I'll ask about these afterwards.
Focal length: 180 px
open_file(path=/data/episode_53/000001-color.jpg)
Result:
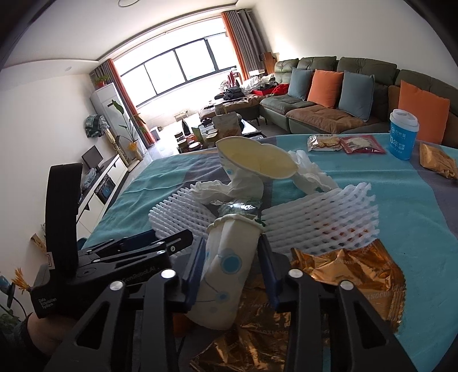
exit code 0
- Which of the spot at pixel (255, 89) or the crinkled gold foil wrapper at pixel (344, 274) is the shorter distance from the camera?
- the crinkled gold foil wrapper at pixel (344, 274)
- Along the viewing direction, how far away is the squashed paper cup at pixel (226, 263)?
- ~0.10 m
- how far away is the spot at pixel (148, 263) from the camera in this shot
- ~0.10 m
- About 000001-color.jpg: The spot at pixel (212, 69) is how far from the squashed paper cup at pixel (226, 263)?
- ~5.33 m
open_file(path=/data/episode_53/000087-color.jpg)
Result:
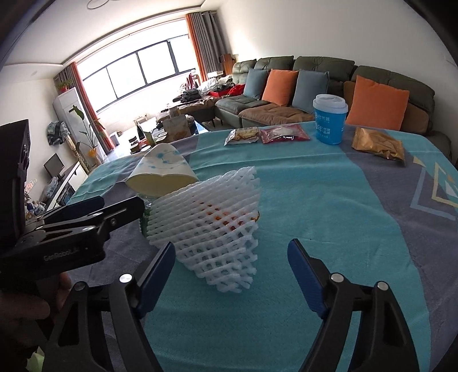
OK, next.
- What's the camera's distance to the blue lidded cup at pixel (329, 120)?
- ~0.22 m
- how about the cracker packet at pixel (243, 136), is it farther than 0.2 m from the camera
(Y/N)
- Y
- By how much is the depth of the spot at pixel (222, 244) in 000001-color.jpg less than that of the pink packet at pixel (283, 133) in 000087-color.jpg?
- 0.19 m
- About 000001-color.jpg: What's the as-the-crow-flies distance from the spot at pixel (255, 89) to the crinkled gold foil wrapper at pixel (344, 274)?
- ~2.96 m
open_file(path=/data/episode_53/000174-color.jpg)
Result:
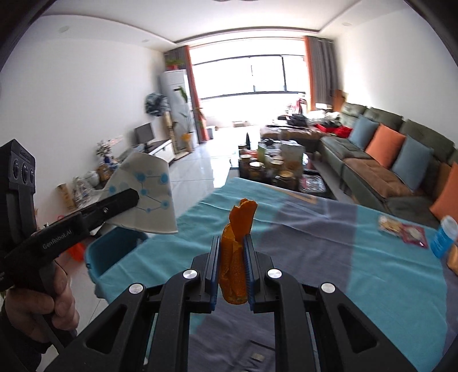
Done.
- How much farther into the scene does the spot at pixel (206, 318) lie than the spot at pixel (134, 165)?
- ~0.03 m
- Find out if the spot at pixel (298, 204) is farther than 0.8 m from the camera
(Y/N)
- N
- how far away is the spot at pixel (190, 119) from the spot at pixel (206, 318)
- ~3.57 m
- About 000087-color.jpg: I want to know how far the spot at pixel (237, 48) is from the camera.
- ~2.41 m
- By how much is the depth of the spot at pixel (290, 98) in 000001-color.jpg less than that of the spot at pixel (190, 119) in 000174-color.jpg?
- 1.47 m
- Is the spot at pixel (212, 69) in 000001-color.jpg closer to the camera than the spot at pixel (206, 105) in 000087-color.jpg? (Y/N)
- N
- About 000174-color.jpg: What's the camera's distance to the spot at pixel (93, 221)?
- ~0.10 m
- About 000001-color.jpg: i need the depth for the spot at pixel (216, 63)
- ~3.85 m
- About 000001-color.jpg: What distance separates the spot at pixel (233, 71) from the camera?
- ~3.12 m
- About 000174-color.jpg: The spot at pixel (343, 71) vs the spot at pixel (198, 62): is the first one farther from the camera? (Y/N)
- N
